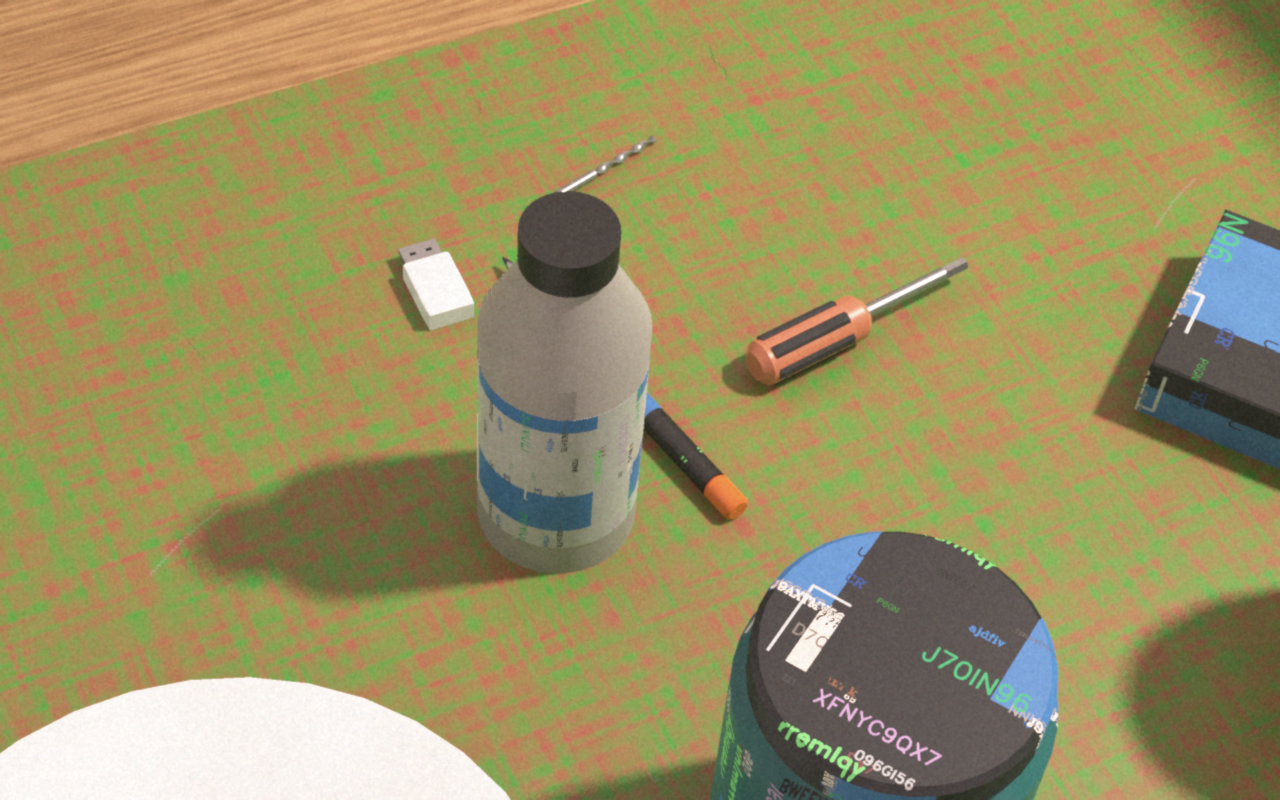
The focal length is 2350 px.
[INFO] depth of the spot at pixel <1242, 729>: 75 centimeters
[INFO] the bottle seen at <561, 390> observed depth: 70 centimeters
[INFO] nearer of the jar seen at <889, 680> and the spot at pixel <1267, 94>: the jar seen at <889, 680>
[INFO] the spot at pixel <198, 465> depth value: 79 centimeters
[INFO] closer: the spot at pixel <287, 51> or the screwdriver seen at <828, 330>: the screwdriver seen at <828, 330>
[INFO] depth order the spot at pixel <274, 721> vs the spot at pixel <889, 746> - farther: the spot at pixel <274, 721>
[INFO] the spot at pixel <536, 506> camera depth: 75 centimeters
